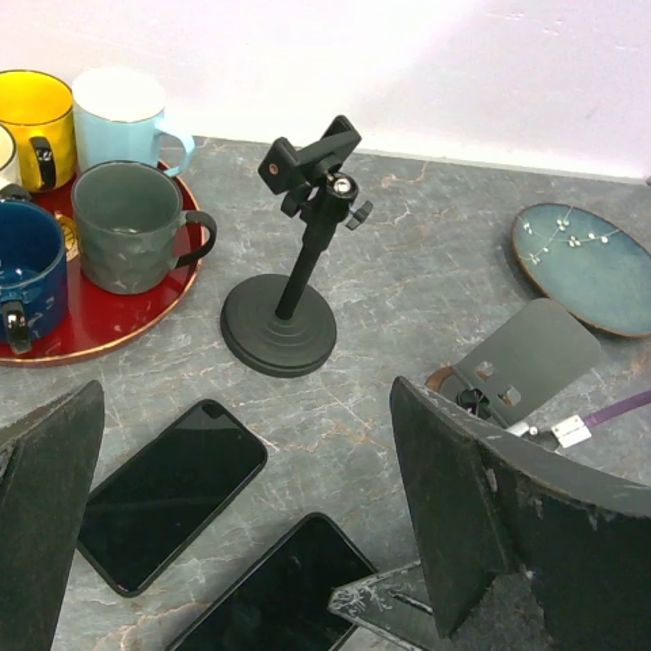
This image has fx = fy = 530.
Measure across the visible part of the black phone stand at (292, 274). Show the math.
Physical size ≈ 21.3 cm
Opposite edges: (266, 373), (332, 122)
Apparent size = √((332 − 266)² + (373 − 122)²) = 260 px
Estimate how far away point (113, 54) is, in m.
0.59
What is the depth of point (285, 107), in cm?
67.8
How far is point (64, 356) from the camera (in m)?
0.42
